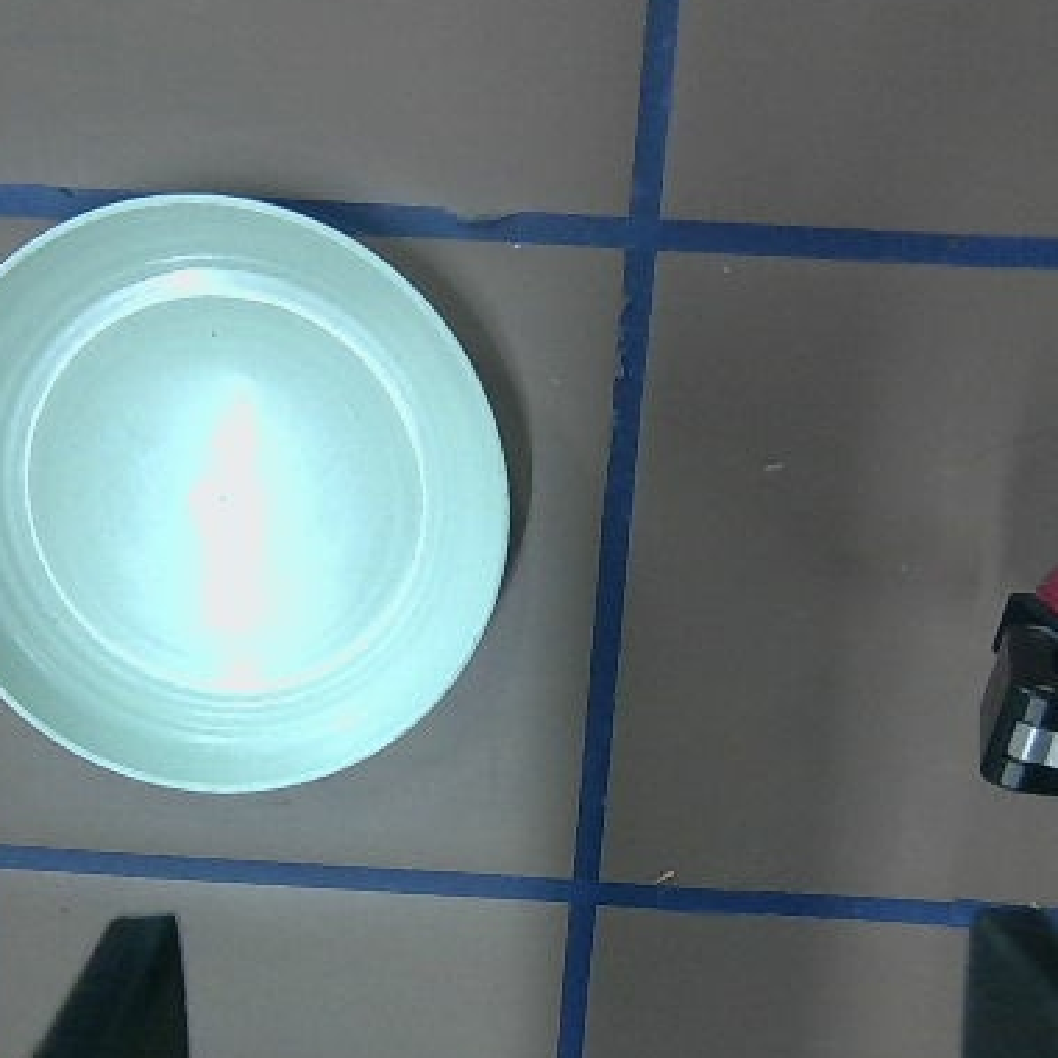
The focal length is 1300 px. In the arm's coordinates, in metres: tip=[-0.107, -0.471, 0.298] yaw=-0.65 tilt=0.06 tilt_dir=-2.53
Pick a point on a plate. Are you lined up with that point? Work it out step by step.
Plate: pixel (207, 474)
Spot straight below the gripper: (546, 510)
Offset right in the image: about -0.116 m
Offset up in the image: about 0.015 m
Image right, in the arm's axes = (cos(yaw), sin(yaw)) = (cos(-0.65), sin(-0.65)) = (0.796, -0.605)
Image up, in the arm's axes = (-sin(yaw), cos(yaw)) = (0.605, 0.796)
Move = offset right * image right + offset up * image up = -0.116 * (0.796, -0.605) + 0.015 * (0.605, 0.796) = (-0.083, 0.082) m
Target = tip + move = (-0.107, -0.471) + (-0.083, 0.082) = (-0.190, -0.389) m
Distance to move = sqrt((-0.083)^2 + 0.082^2) = 0.117 m
Lined up (within 0.02 m)? 0.117 >= 0.02, so no
